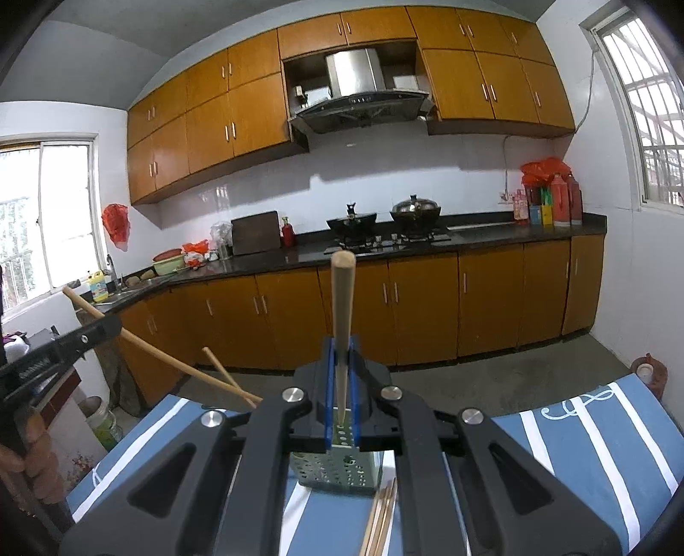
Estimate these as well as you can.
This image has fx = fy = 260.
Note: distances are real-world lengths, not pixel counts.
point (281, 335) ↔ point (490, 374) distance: 1.31m.
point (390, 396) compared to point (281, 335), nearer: Point (390, 396).
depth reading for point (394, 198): 1.80m.
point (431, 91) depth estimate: 1.25m.
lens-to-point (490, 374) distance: 1.31m.
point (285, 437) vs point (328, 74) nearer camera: Point (285, 437).
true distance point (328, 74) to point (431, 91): 0.67m.
